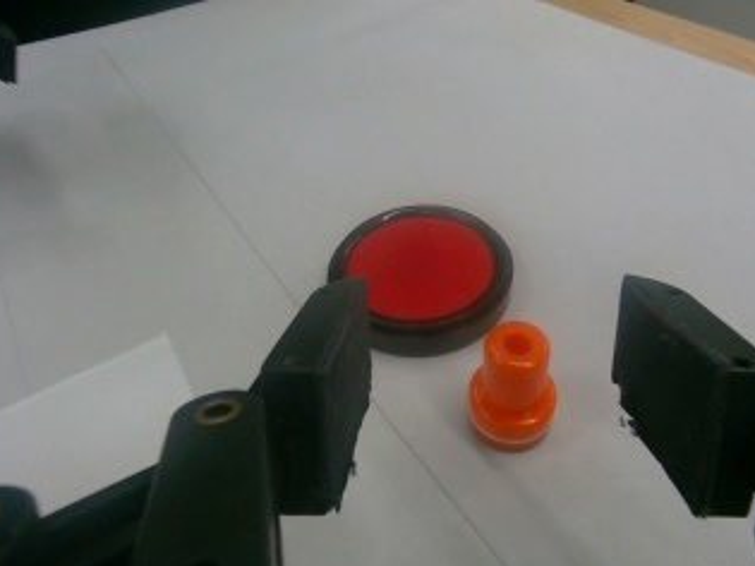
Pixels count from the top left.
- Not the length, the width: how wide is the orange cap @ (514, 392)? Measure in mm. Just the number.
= 24
